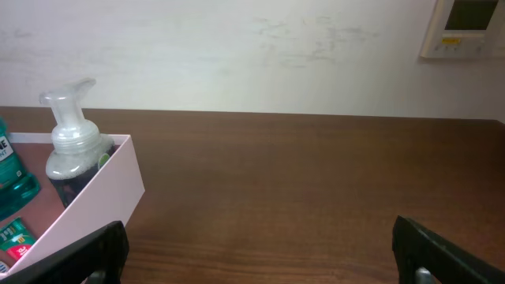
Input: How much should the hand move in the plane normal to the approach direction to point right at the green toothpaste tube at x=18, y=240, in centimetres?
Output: 25.1 cm left, 14.0 cm down
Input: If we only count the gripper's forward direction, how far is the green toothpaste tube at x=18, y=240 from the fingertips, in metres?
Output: 0.131 m
